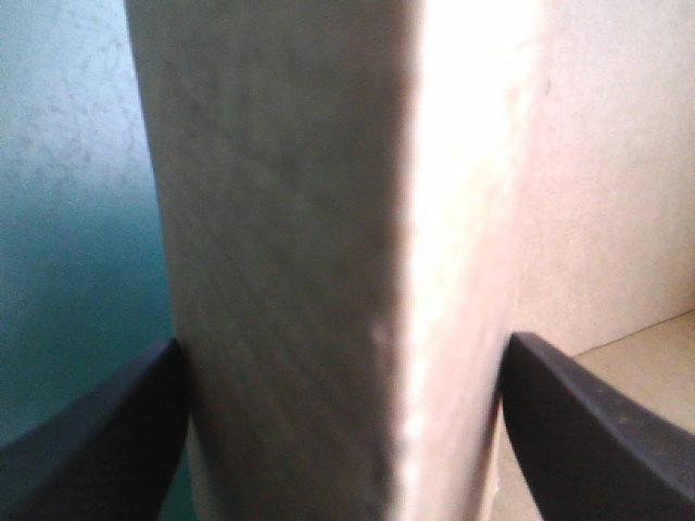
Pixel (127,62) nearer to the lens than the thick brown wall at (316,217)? No.
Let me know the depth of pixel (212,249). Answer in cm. 9.1 cm.
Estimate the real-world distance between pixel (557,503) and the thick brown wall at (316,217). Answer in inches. I'd say 2.8 in.
